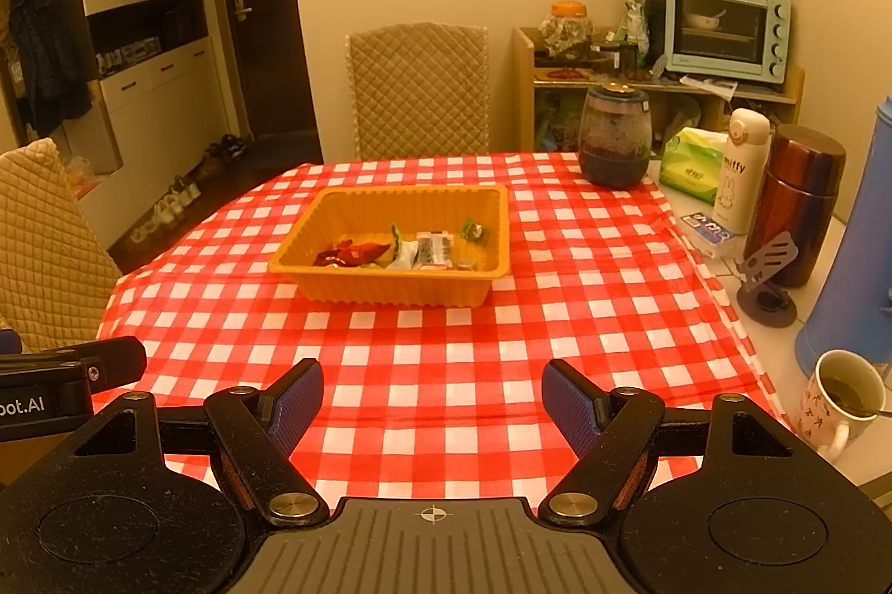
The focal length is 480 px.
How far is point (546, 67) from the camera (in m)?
1.35
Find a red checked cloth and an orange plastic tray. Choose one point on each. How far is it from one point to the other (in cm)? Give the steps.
Red checked cloth: pixel (434, 342), depth: about 50.8 cm
Orange plastic tray: pixel (301, 246), depth: about 59.7 cm
Difference across the image: about 20.1 cm
Depth difference = 59.7 - 50.8 = 8.9 cm
Total distance = sqrt(difference across the image^2 + depth difference^2) = sqrt(20.1^2 + 8.9^2) = 22.0 cm
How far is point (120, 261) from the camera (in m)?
2.11
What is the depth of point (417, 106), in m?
1.43
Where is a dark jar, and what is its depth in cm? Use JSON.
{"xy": [615, 138], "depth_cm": 71.7}
